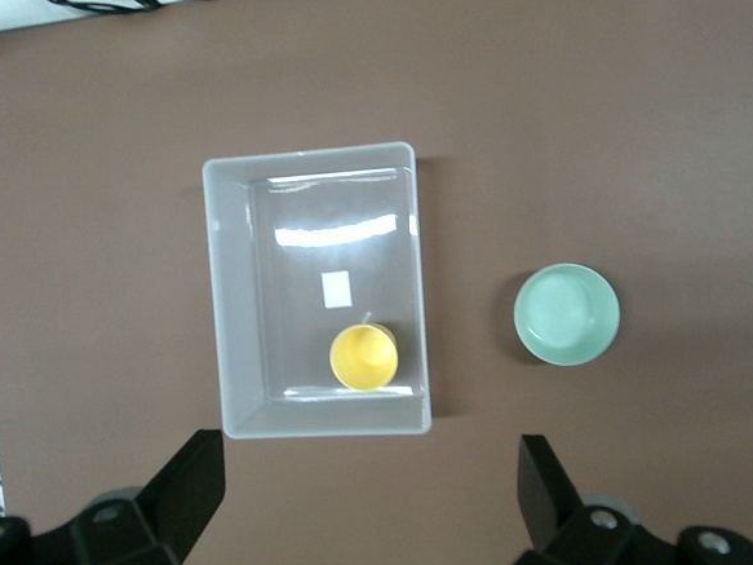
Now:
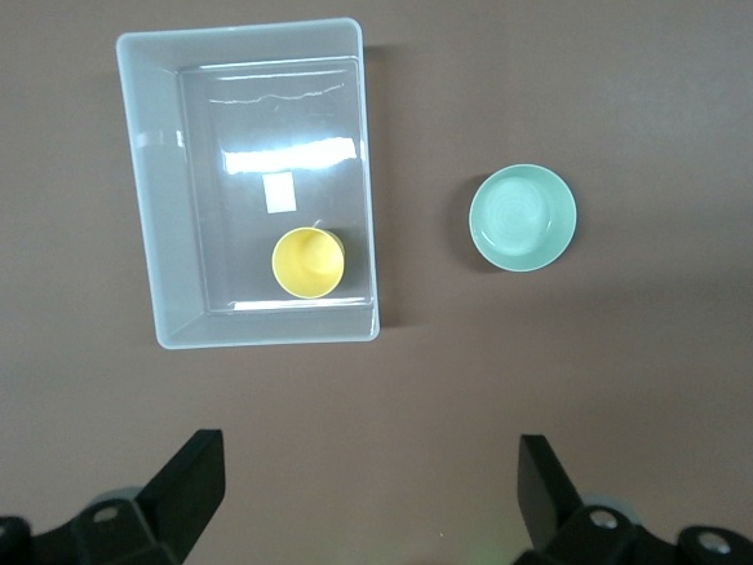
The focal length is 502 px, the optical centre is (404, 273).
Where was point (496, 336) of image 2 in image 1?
[544, 428]
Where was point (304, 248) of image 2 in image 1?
[359, 342]
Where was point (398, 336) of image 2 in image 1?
[449, 427]
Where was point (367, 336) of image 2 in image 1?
[419, 428]
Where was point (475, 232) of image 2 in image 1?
[521, 326]
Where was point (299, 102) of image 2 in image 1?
[355, 209]
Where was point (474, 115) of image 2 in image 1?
[517, 217]
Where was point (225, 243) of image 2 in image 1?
[286, 336]
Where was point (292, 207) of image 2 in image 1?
[348, 302]
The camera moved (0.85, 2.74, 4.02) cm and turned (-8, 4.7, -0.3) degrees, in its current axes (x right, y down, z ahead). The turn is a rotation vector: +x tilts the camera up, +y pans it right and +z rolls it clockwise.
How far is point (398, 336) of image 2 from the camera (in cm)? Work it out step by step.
Match in image 1: (449, 427)
Lens distortion: small
Without the rotation = (449, 427) rotated by (8, -4.7, 0.3) degrees = (406, 353)
Shift in y = 353 − 336 = 17 px
Pixels from centre = 353 − 273 = 80 px
Depth = (focal length × move down − pixels from centre × move ahead) ÷ shift = (502 × 2.74 − 80 × 4.02) ÷ 17 = (1375.48 − 321.6) ÷ 17 = 1053.88 ÷ 17 = 62.0 cm
